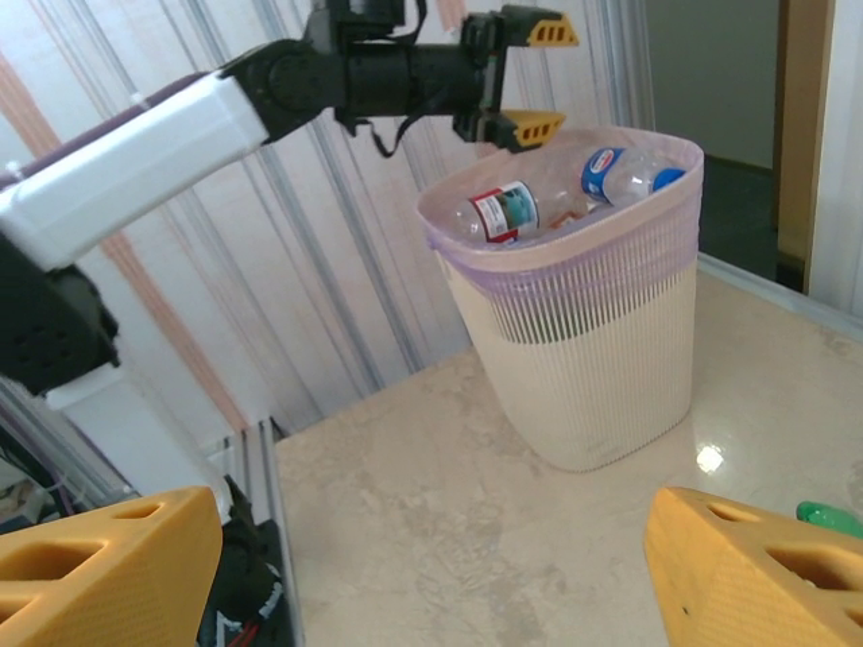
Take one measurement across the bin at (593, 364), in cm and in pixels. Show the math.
Physical size: about 23.8 cm
Opposite edges: (474, 343), (697, 244)
Apparent size = sqrt((697 - 474)^2 + (343 - 244)^2) = 244 px
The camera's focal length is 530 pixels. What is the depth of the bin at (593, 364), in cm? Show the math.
Distance from the camera = focal length * physical size / apparent size = 530 * 23.8 / 244 = 51.7 cm
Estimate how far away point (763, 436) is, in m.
0.558
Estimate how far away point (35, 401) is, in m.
0.719
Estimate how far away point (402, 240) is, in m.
0.813
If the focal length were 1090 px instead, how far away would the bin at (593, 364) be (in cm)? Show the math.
Distance from the camera = focal length * physical size / apparent size = 1090 * 23.8 / 244 = 106.3 cm
